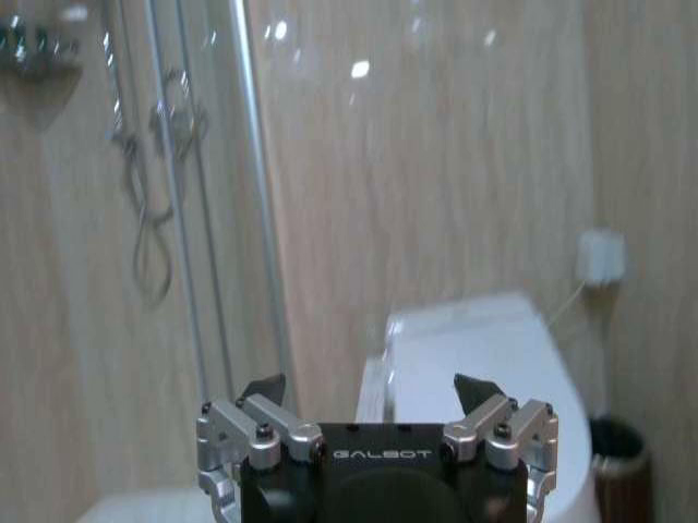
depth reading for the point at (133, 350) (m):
1.16
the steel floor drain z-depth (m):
Steel floor drain not visible.
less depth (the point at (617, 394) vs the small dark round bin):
small dark round bin
